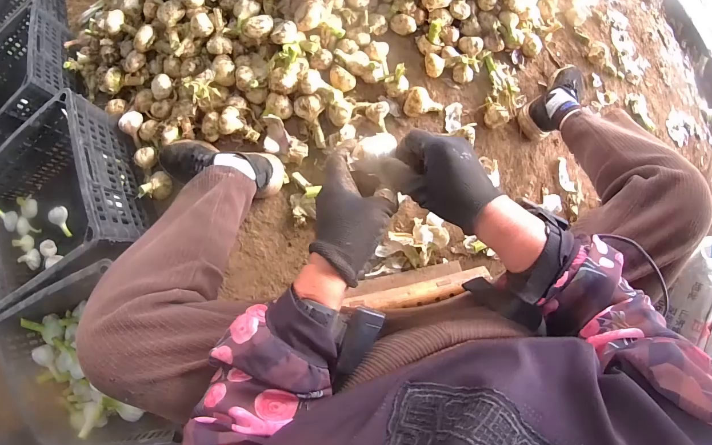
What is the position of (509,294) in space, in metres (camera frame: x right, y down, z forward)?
(0.162, 0.078, 0.342)

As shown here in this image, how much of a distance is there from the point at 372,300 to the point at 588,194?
56.3 centimetres

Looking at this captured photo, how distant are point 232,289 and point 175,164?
0.874ft

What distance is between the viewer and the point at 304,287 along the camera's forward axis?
0.317 m

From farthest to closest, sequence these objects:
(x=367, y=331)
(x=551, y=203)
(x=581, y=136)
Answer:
(x=551, y=203), (x=581, y=136), (x=367, y=331)

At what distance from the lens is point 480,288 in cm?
38.6

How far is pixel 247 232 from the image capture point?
63.9 cm

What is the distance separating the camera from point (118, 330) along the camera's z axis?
293mm

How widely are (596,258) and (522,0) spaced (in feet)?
1.961

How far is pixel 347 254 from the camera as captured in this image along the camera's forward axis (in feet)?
1.044

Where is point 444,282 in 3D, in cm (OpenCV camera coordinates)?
(13.2, 9.1, 50.9)

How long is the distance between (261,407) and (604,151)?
1.946 feet

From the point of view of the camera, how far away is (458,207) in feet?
1.080

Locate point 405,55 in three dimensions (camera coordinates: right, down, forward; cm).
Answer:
(10.6, -34.8, 67.2)

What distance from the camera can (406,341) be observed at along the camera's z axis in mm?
334

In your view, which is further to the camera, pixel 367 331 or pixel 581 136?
pixel 581 136

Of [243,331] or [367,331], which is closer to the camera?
[243,331]

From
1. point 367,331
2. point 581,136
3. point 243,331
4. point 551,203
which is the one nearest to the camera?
point 243,331

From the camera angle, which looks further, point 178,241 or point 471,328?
point 178,241

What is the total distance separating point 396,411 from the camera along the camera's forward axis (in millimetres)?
207

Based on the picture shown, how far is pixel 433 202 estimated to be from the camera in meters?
0.334

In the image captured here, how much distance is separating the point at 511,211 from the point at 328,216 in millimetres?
183

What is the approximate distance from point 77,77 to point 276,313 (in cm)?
81.7
